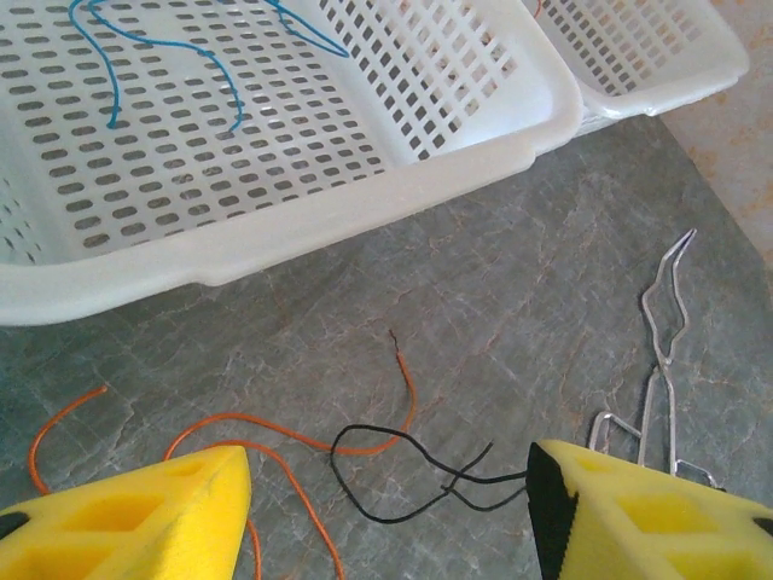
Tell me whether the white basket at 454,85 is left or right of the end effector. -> Right, judging by the image.
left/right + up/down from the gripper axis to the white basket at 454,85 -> You'd move 37 mm right and 60 mm up.
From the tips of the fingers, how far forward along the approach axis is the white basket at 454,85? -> About 218 mm, forward only.
